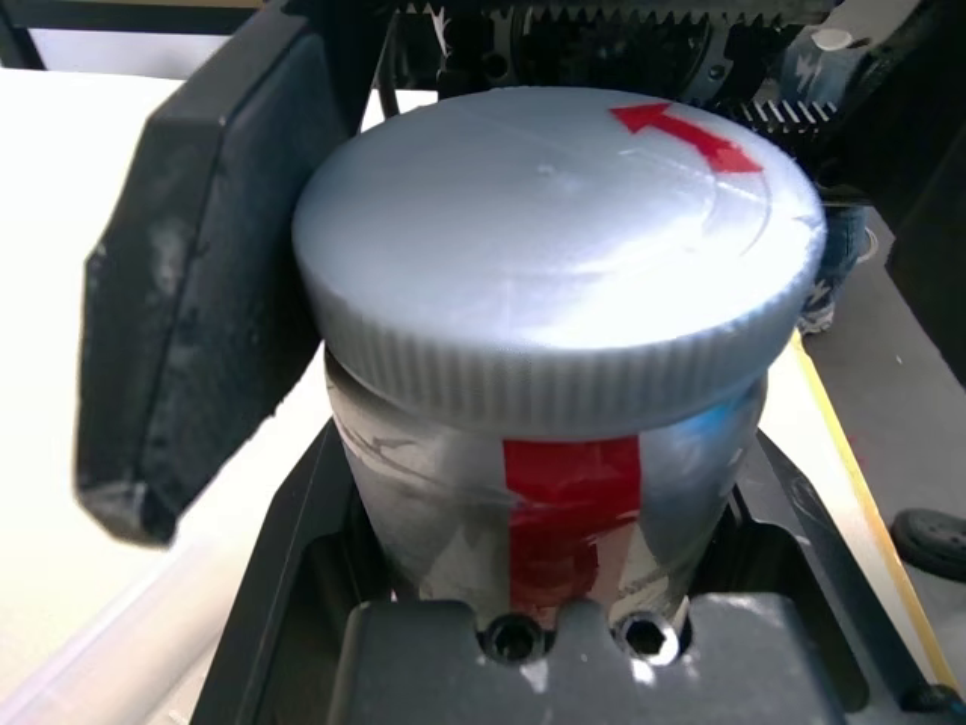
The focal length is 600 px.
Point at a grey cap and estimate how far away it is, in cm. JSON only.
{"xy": [535, 263], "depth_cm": 6.0}
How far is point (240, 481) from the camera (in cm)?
26.7
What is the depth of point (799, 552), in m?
0.080
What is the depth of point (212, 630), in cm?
21.3
